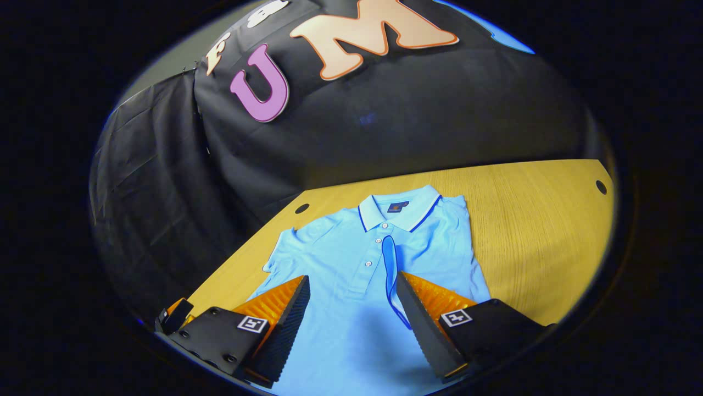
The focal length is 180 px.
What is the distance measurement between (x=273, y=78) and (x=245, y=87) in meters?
0.15

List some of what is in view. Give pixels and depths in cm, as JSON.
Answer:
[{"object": "shirt", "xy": [351, 275], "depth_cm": 23.9}, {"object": "collar", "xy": [397, 212], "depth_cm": 33.7}]

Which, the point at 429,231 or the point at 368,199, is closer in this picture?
the point at 429,231

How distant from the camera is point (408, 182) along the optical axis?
42.4 centimetres

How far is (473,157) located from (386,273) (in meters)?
0.36

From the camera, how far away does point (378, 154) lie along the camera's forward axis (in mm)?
450

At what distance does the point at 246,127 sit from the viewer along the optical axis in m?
0.53

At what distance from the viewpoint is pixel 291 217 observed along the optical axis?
1.702 ft

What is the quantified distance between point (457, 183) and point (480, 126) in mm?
162

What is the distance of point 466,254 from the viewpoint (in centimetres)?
16.6

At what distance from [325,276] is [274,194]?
23.60 inches

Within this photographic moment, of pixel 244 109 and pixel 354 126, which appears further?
pixel 244 109

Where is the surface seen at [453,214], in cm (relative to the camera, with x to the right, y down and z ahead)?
(16.4, 2.0, 24.8)

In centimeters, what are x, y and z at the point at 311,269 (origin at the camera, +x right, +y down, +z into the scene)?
(-7.1, 13.2, 28.5)

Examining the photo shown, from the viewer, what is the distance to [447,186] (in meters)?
0.34

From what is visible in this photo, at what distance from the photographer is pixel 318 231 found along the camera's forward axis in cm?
39.8

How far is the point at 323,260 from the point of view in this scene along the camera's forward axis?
29.7cm

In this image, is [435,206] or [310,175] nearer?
[435,206]
